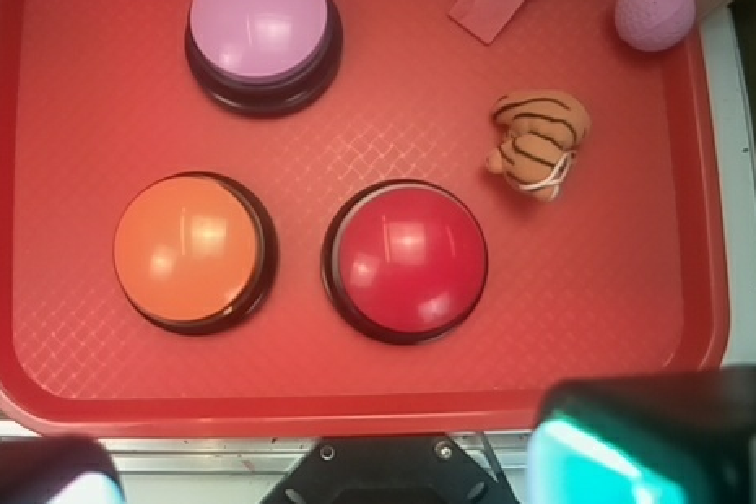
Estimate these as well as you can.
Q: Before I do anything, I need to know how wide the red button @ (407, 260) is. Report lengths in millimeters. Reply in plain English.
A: The physical width of the red button @ (407, 260) comes out to 83 mm.
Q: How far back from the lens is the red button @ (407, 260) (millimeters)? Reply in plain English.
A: From the lens, the red button @ (407, 260) is about 263 mm away.
